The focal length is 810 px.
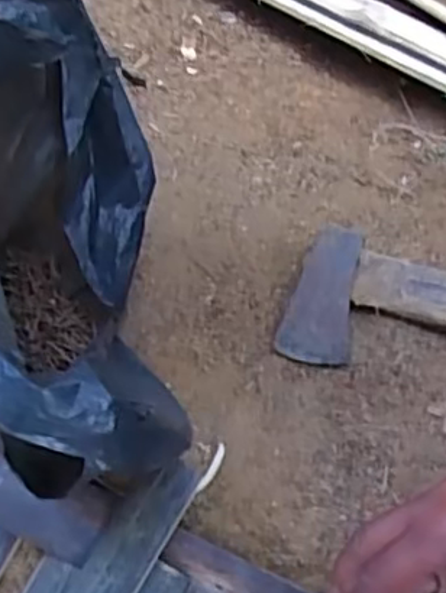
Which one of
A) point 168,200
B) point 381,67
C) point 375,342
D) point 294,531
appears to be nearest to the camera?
point 294,531

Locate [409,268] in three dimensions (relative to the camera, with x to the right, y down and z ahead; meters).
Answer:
(0.116, -0.018, 0.503)

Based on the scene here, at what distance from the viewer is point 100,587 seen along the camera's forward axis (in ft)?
1.307

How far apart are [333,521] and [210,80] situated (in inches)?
14.25

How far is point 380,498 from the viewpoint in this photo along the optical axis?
0.450m

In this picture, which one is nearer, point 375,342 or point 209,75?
point 375,342

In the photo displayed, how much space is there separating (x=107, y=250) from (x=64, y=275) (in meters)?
0.048

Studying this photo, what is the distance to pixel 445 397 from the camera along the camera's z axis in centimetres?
47.7

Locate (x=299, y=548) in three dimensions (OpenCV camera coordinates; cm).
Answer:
(4.2, 13.9, 43.9)

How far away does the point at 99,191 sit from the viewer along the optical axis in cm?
48.4

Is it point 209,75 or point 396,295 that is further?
point 209,75

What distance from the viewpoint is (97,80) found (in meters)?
0.444

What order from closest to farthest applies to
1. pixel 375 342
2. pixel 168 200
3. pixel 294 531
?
pixel 294 531 < pixel 375 342 < pixel 168 200

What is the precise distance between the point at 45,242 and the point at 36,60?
0.175 m

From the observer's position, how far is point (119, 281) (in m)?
0.496

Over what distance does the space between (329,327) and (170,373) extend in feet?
0.337

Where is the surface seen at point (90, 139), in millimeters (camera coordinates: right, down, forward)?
(-77, -91, 474)

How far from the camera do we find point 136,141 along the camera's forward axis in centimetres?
48.7

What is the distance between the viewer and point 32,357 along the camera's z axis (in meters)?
0.491

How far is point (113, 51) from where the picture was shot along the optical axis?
0.651m

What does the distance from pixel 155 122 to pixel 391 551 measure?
0.373 m

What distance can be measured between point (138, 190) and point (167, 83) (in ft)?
0.595

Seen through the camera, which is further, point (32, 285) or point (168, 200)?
point (168, 200)
